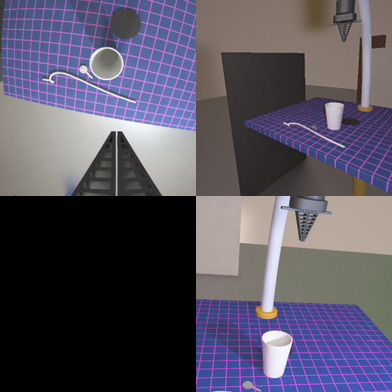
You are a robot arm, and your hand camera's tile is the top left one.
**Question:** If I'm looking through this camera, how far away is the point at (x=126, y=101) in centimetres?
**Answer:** 54.5

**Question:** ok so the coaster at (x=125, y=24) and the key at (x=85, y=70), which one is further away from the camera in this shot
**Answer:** key

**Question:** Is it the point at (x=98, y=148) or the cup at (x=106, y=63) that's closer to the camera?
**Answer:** cup at (x=106, y=63)

